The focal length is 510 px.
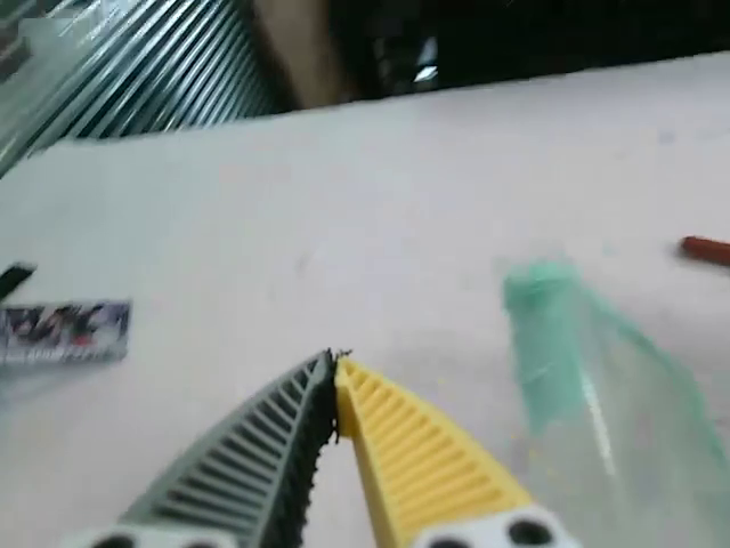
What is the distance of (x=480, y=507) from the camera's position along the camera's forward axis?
3.32 inches

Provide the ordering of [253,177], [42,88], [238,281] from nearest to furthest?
[238,281]
[253,177]
[42,88]

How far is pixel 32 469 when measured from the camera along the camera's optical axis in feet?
0.993

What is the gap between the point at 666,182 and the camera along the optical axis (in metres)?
0.343

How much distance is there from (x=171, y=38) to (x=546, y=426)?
880 millimetres

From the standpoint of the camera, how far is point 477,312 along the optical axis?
12.10 inches

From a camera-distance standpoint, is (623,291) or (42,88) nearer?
(623,291)

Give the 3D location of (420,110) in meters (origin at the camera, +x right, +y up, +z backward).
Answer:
(0.049, 0.149, -0.463)

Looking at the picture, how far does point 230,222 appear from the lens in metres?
0.416

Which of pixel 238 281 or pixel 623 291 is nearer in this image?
pixel 623 291

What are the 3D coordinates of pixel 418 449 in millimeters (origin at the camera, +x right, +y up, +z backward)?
(10, -33, -98)

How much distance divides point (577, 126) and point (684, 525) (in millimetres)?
289

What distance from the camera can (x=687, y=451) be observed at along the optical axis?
0.765 ft

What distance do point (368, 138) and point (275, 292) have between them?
176mm

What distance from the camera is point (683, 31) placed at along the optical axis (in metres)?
0.540

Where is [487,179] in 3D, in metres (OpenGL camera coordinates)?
(0.091, 0.072, -0.382)

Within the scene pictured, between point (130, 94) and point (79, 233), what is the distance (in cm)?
41.8

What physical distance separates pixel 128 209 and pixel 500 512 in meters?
0.454

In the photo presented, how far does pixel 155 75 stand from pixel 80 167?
370mm

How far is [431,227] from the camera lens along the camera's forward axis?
36.2 cm

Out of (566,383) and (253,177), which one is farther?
(253,177)

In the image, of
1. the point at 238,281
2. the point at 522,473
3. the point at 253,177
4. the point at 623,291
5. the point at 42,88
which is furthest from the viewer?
the point at 42,88

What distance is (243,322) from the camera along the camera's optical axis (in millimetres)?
343
